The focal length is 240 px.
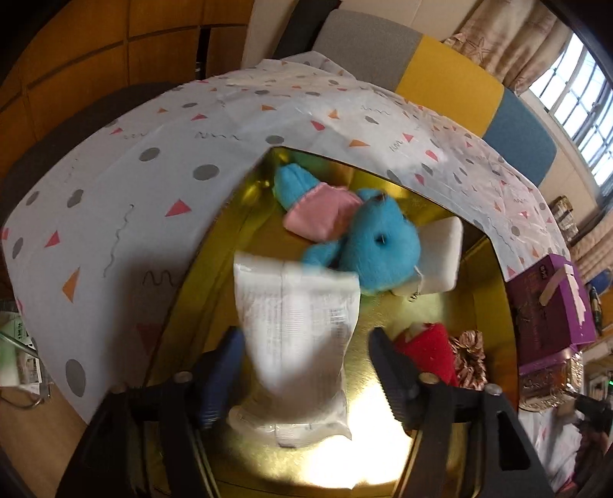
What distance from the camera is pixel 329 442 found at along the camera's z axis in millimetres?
130

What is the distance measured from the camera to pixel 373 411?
148mm

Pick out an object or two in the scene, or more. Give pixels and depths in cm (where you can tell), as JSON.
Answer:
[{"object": "shiny scrunchie", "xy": [471, 356], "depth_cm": 17.7}, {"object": "white sponge block", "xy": [444, 253], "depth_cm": 17.0}, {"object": "gold box", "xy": [487, 276], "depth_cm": 21.6}, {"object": "blue plush toy", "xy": [379, 245], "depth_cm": 16.0}, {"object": "purple box", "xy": [556, 303]}, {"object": "white printed packet", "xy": [299, 337], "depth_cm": 11.2}]

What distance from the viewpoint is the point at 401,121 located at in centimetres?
41.9

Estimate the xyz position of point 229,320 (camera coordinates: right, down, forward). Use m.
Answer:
(-0.055, 0.039, 0.164)

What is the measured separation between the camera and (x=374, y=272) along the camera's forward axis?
0.164 metres

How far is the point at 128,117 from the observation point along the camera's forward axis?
29.2 cm

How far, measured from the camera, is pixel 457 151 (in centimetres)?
57.5

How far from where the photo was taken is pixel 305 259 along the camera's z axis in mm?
190

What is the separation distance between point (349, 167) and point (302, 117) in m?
0.208

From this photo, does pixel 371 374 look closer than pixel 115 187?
Yes

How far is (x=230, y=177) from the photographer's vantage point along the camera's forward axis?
24.4cm

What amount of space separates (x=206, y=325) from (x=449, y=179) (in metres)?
0.496

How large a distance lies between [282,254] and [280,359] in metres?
0.110

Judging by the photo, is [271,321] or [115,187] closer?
[271,321]

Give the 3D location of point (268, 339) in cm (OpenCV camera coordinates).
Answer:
(-1.7, 3.5, 10.9)

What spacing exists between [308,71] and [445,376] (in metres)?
0.859

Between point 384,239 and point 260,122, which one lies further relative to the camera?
point 260,122
